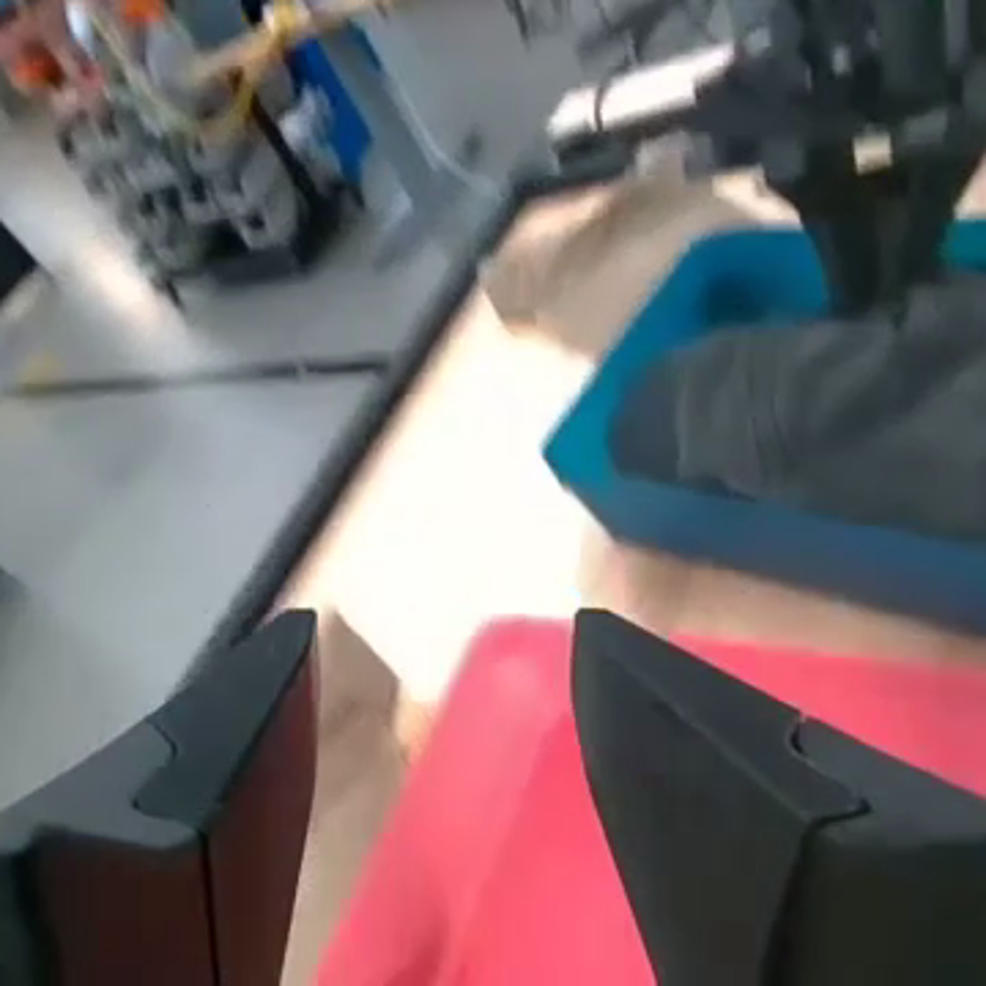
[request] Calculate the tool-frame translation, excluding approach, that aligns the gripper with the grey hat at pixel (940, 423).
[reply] Right by 202 millimeters, down by 29 millimeters.
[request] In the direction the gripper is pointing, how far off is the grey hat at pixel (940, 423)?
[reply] 223 millimeters.
